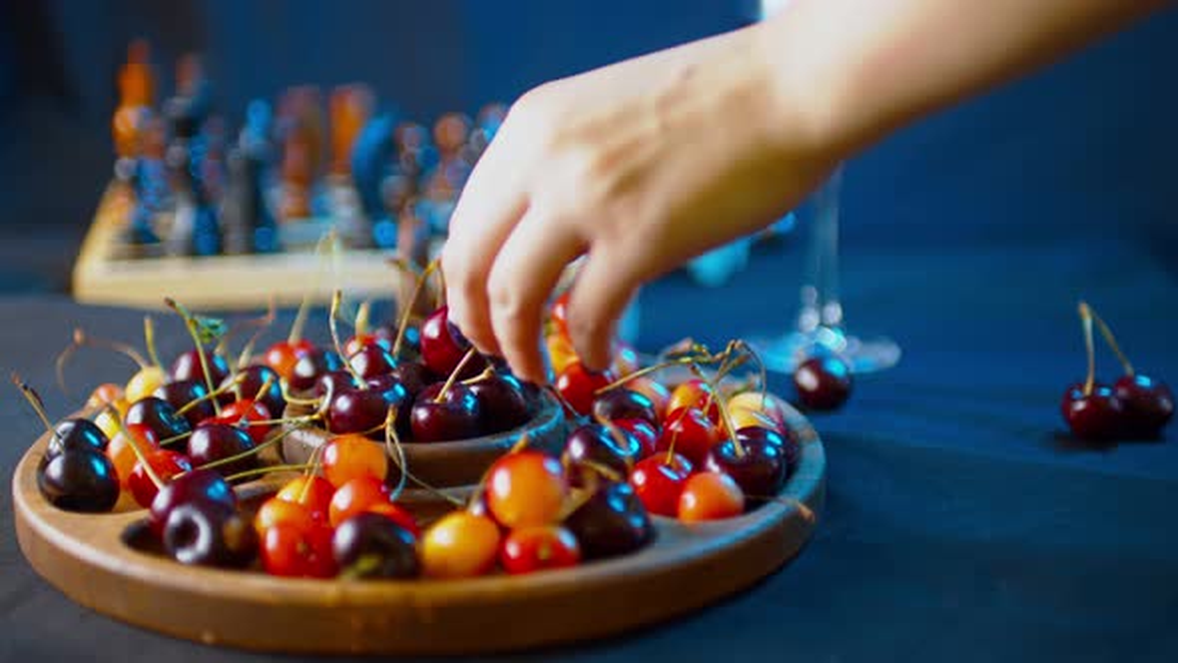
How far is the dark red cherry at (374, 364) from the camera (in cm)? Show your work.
Endpoints: (349, 362), (395, 362)
Physical size: about 2.3 cm
Size in pixels = 395 - 349 = 46 px
Focal length: about 1300 px
Distance = focal length * physical size / size in pixels = 1300 * 2.3 / 46 = 65.0 cm
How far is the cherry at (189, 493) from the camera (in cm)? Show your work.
Endpoints: (149, 520), (233, 488)
Physical size: about 3.4 cm
Size in pixels = sqrt((233 - 149)^2 + (520 - 488)^2) = 90 px
Distance = focal length * physical size / size in pixels = 1300 * 3.4 / 90 = 49.1 cm
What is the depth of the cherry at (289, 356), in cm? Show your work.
Endpoints: (309, 340), (278, 374)
Physical size: about 2.7 cm
Size in pixels = sqrt((309 - 278)^2 + (374 - 340)^2) = 46 px
Distance = focal length * physical size / size in pixels = 1300 * 2.7 / 46 = 76.3 cm
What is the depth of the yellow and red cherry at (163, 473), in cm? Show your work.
Endpoints: (134, 501), (183, 455)
Physical size: about 2.9 cm
Size in pixels = sqrt((183 - 134)^2 + (501 - 455)^2) = 67 px
Distance = focal length * physical size / size in pixels = 1300 * 2.9 / 67 = 56.3 cm
